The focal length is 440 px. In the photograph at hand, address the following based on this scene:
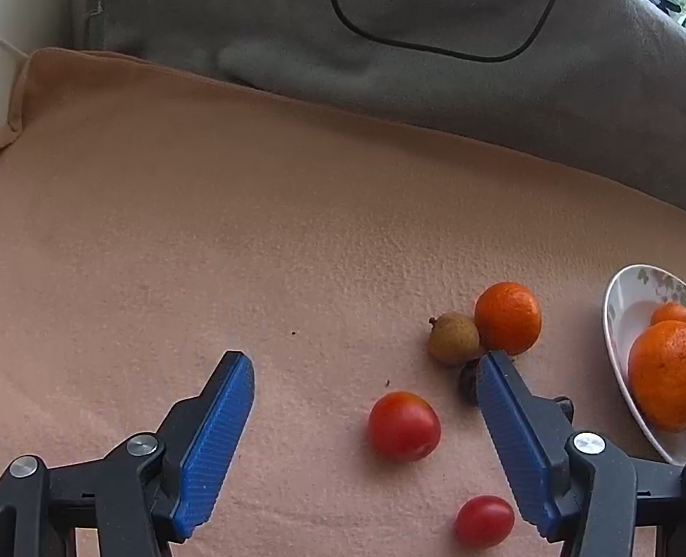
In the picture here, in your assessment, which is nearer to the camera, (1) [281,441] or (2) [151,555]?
(2) [151,555]

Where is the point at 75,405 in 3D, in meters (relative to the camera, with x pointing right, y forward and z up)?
(-0.118, 0.159, -0.058)

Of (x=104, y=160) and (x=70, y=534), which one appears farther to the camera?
(x=104, y=160)

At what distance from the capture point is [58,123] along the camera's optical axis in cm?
24.4

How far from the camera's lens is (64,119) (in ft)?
0.81

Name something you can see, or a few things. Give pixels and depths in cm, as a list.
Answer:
- mandarin (508, 318): 21.3 cm
- floral plate (621, 300): 26.0 cm
- grey blanket roll (409, 11): 25.0 cm
- longan (454, 339): 20.9 cm

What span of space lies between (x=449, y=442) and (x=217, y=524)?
11.4cm

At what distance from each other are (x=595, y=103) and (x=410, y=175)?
6.60 inches

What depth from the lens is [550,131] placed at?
0.31m

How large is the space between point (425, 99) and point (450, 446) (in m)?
0.23

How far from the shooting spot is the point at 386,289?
0.24m

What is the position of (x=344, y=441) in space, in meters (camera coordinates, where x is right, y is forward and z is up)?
(0.000, 0.185, -0.073)

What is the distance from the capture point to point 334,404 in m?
0.20

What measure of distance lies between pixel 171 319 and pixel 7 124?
0.20 m

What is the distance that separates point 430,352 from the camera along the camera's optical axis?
8.58 inches

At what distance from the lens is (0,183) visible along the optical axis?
0.678 feet

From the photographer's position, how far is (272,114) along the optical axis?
30.4cm
